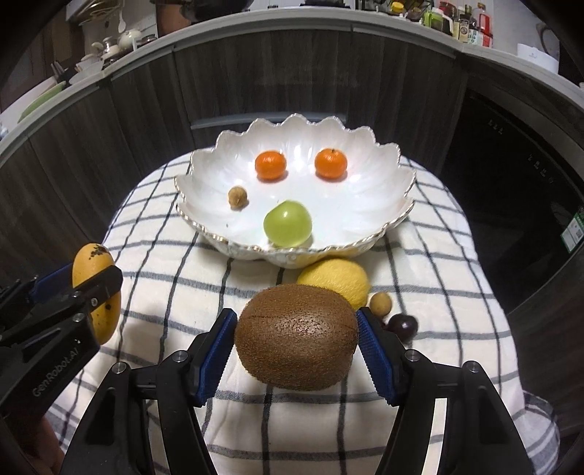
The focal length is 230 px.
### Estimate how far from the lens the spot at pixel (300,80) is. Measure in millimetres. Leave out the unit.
572

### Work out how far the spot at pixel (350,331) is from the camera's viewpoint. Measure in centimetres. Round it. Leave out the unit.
9

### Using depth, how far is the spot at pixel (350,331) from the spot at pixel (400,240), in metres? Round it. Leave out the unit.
0.20

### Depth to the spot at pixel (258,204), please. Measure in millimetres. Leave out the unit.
287

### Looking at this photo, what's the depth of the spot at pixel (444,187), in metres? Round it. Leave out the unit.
0.32

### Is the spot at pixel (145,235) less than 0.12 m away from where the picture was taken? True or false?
False

